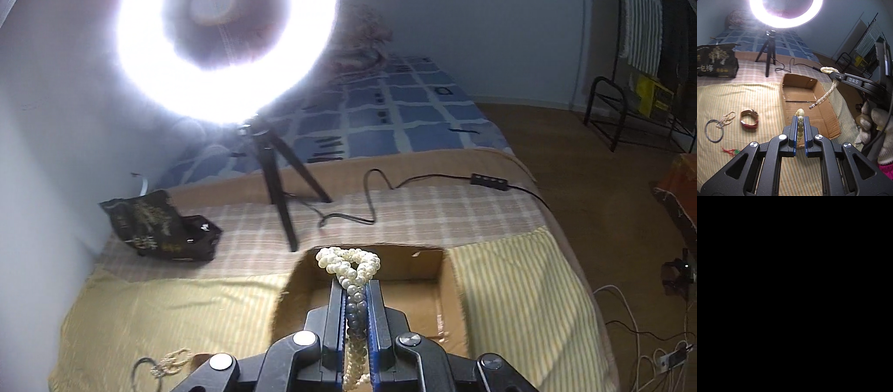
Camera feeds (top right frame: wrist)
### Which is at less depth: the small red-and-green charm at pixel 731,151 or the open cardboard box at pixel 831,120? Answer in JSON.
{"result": "small red-and-green charm"}

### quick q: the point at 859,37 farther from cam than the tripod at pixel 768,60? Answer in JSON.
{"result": true}

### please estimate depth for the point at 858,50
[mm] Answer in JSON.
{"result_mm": 1452}

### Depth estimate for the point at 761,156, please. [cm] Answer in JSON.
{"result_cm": 6.1}

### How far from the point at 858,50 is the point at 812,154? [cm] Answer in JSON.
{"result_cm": 219.2}

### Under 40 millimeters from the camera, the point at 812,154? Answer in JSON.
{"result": false}

